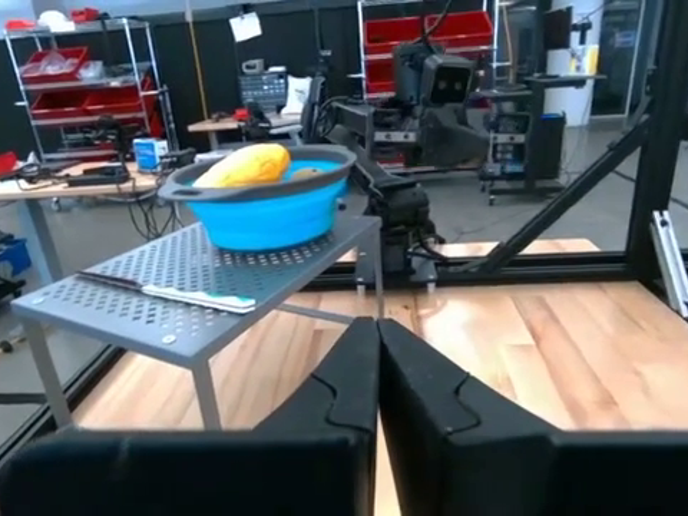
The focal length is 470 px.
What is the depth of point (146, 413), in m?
0.496
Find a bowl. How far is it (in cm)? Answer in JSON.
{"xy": [264, 208], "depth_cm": 42.8}
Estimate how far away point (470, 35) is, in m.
3.665
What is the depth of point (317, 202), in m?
0.453
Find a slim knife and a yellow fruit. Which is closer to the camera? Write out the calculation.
Slim knife: at (166, 293), depth ≈ 39.5 cm
Yellow fruit: at (242, 164), depth ≈ 47.3 cm
Depths: 39.5 < 47.3
Answer: slim knife
